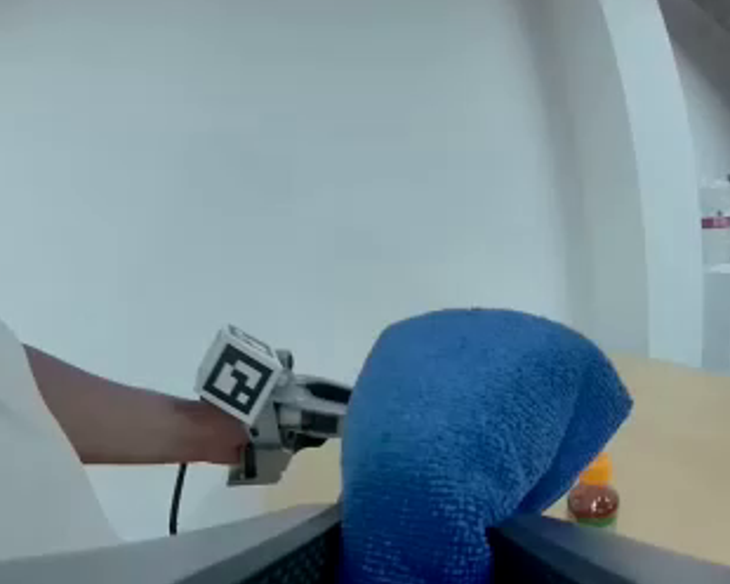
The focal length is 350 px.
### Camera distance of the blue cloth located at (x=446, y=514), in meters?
0.073 meters

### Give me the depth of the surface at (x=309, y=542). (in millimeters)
73 millimeters

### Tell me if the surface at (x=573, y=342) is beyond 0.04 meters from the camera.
Yes

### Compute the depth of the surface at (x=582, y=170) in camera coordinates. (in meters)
1.181 meters

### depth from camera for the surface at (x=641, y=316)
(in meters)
1.086 meters

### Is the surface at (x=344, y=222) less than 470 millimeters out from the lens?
No

